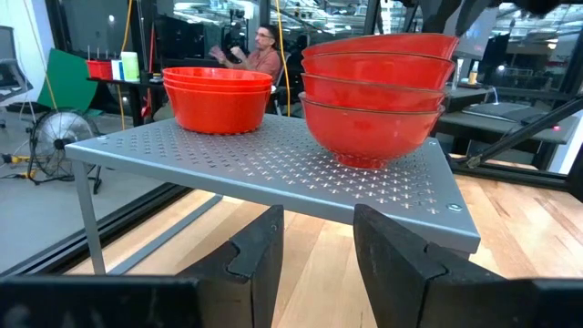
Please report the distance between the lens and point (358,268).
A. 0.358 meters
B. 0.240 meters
A
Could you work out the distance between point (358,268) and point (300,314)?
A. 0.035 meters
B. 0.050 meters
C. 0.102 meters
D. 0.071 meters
C
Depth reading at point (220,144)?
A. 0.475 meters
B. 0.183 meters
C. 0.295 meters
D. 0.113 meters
C
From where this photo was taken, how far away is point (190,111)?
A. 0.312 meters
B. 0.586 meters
A
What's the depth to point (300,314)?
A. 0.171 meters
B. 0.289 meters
B
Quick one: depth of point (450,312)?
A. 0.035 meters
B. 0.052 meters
B
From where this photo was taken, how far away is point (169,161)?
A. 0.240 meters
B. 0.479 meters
A
